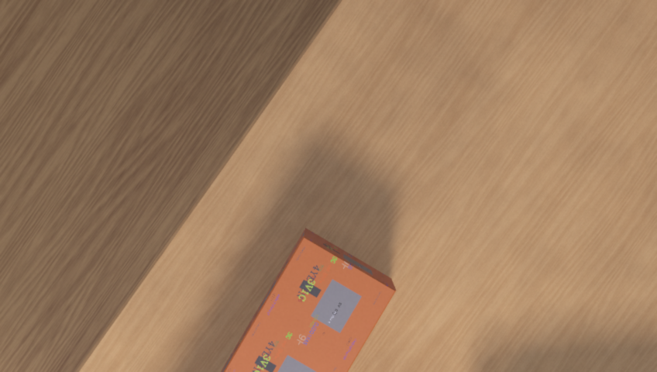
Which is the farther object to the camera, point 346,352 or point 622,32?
point 622,32

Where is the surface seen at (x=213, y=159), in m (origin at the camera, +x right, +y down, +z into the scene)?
(-0.154, -0.036, 1.756)

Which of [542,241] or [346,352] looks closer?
[346,352]

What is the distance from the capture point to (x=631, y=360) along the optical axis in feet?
2.96

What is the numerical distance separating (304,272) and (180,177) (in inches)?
37.23

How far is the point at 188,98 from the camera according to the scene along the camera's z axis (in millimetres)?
1752

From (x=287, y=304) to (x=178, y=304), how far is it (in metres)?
0.10

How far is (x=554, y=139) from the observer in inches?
35.21

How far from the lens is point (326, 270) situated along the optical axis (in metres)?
0.83

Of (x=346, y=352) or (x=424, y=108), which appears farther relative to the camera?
(x=424, y=108)

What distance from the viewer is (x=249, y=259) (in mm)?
898

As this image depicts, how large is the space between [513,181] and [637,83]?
0.11 m

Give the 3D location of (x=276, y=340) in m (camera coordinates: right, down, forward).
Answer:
(-0.033, 0.098, 0.834)

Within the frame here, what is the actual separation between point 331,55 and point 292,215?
0.367ft

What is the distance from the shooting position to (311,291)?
2.730 feet

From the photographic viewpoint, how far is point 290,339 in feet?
2.73

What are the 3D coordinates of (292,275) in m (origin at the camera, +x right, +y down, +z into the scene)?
(-0.023, 0.057, 0.832)

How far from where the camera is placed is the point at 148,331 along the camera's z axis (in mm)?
901

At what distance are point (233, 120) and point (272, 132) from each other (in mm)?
865

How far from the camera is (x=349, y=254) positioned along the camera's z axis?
0.89 m

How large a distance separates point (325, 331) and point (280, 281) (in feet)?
0.14
